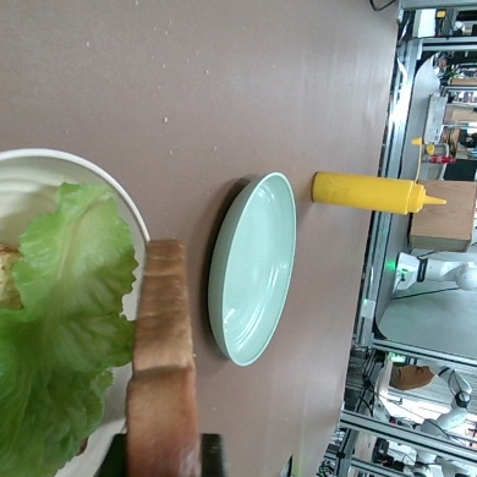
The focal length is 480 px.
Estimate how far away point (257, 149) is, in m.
0.491
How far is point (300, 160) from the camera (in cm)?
63.1
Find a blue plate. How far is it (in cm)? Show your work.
Position in the image: (257, 239)
Opposite edges: (233, 360), (270, 174)
Size in pixels = √((270 − 233)² + (360 − 174)²) = 190 px
True size ≈ 19.0 cm
Depth = focal length × true size / size in pixels = 480 × 19.0 / 190 = 48.0 cm
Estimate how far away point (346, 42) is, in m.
0.750
